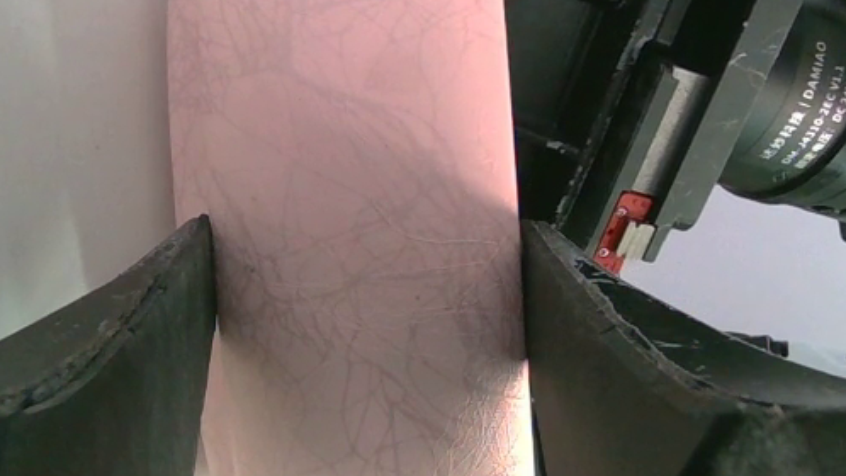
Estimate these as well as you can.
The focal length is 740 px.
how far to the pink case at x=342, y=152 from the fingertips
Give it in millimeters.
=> About 27 millimeters.
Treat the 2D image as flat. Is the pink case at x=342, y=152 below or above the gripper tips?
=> Above.
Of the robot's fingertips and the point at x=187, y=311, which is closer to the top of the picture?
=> The robot's fingertips.
